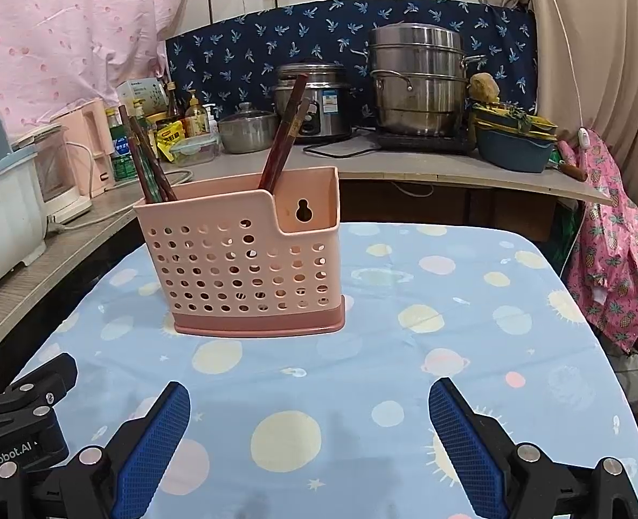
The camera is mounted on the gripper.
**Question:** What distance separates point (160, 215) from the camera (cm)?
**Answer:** 26.9 centimeters

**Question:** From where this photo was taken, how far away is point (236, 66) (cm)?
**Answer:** 113.6 centimeters

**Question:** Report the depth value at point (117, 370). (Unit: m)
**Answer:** 0.285 meters

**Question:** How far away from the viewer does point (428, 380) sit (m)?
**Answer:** 0.254 meters

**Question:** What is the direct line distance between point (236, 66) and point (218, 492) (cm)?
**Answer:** 135.6 centimeters

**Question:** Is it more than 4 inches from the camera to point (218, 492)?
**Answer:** Yep

